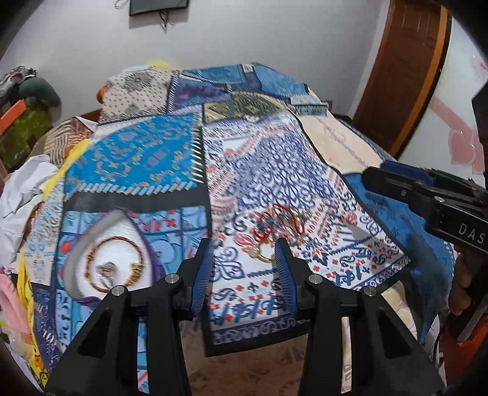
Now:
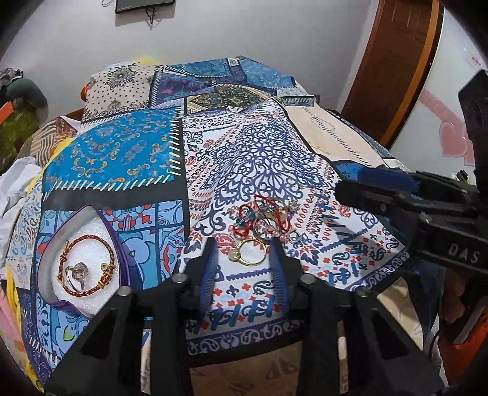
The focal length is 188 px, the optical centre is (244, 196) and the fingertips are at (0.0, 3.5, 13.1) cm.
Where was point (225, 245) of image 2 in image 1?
[245, 244]
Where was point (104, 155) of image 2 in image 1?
[127, 160]
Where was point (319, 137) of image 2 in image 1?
[331, 148]
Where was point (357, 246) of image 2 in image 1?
[362, 251]
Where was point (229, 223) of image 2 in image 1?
[250, 225]
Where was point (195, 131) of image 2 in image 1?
[215, 140]
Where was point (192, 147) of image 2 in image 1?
[212, 156]
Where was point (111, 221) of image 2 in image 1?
[137, 224]
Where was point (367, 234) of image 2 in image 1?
[371, 241]
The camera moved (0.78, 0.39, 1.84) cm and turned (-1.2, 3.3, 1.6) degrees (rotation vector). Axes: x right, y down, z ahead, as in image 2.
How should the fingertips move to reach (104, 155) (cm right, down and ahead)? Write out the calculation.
Match in image 1: (127, 160)
Lens distortion: too large to triangulate
Depth ≈ 20.3 cm
Right of the camera ≈ -19.6 cm
Down from the camera ≈ -5.7 cm
From the fingertips = (right, down, depth) - fingertips = (-19.6, -5.7, 20.3) - (0.0, 3.5, 13.1) = (-19.6, -9.2, 7.2) cm
Is that point where the fingertips would close? no
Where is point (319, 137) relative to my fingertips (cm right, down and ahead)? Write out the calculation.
Match in image 1: (331, 148)
Lens distortion: too large to triangulate
Depth ≈ 27.5 cm
Right of the camera ≈ 12.1 cm
Down from the camera ≈ -9.5 cm
From the fingertips = (right, down, depth) - fingertips = (12.1, -9.5, 27.5) - (0.0, 3.5, 13.1) = (12.1, -13.0, 14.4) cm
Is that point where the fingertips would close? no
